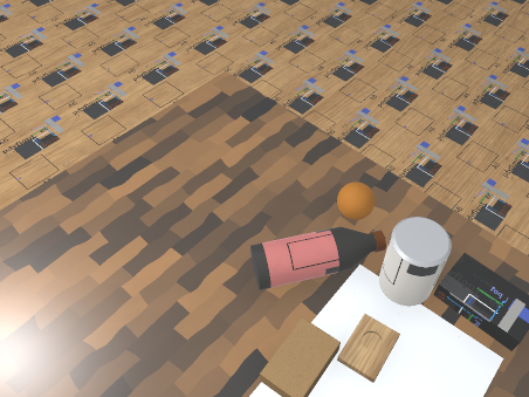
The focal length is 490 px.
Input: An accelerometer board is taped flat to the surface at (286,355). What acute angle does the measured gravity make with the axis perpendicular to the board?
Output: 0°.
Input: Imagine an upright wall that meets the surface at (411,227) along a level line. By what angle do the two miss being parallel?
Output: 90°.
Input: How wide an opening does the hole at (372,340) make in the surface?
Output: 1.0 inches.
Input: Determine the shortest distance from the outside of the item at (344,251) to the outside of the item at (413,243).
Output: 0.4 inches.
